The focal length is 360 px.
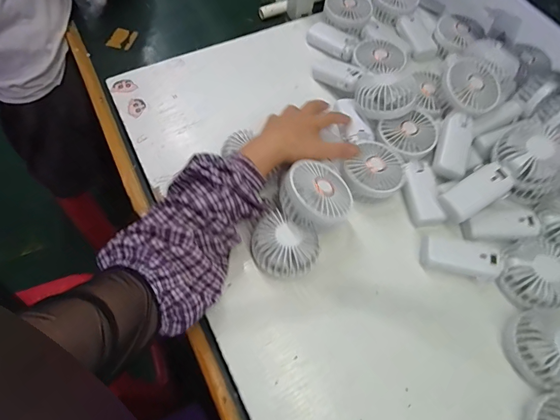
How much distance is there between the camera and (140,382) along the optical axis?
0.779 meters

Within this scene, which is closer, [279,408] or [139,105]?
[279,408]

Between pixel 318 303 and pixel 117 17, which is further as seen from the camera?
pixel 117 17

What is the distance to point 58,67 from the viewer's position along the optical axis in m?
0.718

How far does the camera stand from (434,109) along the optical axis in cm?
56.3

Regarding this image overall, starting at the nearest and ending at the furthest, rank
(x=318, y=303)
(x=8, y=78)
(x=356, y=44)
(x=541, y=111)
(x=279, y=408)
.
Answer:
(x=279, y=408)
(x=318, y=303)
(x=541, y=111)
(x=356, y=44)
(x=8, y=78)

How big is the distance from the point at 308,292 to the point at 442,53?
0.515 meters

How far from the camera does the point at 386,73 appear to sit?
0.533 meters

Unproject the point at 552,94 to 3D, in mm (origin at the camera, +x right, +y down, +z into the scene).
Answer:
(405, -172, 540)

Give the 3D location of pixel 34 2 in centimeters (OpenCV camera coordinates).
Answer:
(-45.3, -38.3, 67.1)

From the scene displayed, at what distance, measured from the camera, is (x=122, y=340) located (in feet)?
1.016

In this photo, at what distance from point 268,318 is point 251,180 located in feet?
0.551

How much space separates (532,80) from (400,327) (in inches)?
17.34

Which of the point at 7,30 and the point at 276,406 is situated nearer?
the point at 276,406

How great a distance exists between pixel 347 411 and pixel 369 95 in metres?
0.413

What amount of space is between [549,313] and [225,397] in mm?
394

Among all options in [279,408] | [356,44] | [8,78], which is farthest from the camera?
[8,78]

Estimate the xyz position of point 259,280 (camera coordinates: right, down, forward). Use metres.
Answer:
(-0.026, 0.088, 0.457)

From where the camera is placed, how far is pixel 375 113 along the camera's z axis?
52.9 cm

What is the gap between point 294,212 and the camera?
41.8 centimetres

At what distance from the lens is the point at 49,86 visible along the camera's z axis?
73.4 centimetres

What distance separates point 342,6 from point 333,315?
21.79 inches

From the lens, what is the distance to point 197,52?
649 millimetres
